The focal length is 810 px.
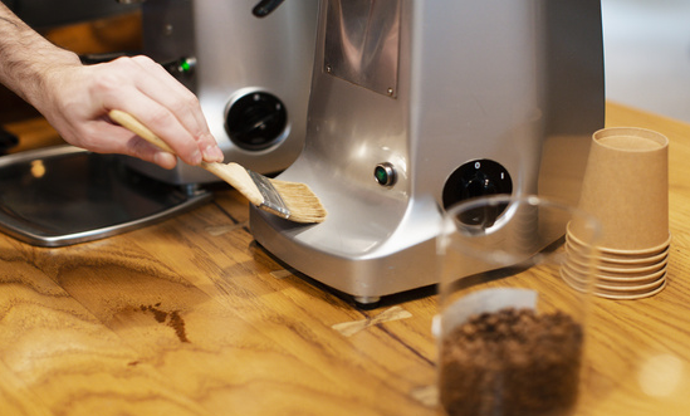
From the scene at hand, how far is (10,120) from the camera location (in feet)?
3.54

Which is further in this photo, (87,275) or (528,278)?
(87,275)

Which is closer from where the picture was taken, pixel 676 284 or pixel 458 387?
pixel 458 387

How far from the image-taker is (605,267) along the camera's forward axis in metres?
0.66

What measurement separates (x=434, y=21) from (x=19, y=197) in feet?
1.62

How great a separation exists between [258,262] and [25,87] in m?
0.26

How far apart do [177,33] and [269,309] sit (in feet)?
1.15

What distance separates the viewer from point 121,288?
0.69m

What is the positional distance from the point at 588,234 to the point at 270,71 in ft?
1.47

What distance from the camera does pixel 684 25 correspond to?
350 centimetres

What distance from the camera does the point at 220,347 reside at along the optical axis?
604mm

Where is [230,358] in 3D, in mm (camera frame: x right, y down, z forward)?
(-83, 110, 590)

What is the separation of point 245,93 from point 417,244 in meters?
0.31

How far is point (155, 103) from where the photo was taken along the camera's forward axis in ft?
2.04

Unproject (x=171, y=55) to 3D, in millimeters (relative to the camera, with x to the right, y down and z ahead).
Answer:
(-188, -165, 874)

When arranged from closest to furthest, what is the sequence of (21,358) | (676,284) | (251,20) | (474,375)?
(474,375) → (21,358) → (676,284) → (251,20)

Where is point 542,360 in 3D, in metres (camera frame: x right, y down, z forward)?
(0.12, 0.09, 0.48)

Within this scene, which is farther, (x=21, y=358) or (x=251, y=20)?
(x=251, y=20)

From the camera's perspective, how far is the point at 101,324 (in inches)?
24.9

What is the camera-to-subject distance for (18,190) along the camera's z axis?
87 cm

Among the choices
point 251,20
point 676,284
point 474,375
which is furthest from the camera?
point 251,20

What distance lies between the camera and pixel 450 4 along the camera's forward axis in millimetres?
618

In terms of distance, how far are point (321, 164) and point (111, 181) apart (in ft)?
0.94
